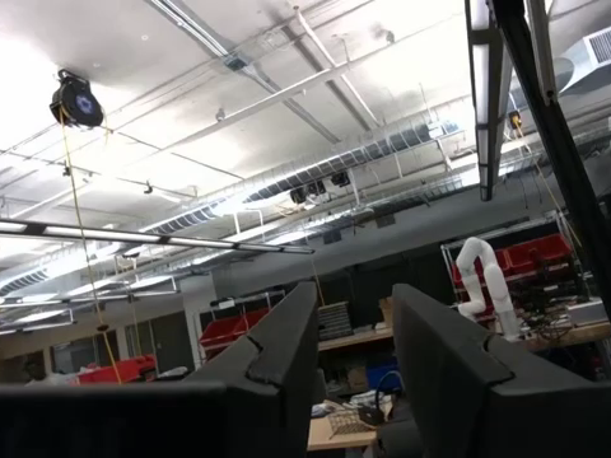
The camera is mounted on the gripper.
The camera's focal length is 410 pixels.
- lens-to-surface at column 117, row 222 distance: 5.0 metres
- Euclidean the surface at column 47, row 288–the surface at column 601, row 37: 6.7 metres
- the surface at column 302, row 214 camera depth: 5.2 metres
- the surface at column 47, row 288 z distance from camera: 5.5 metres
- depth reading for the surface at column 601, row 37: 3.3 metres
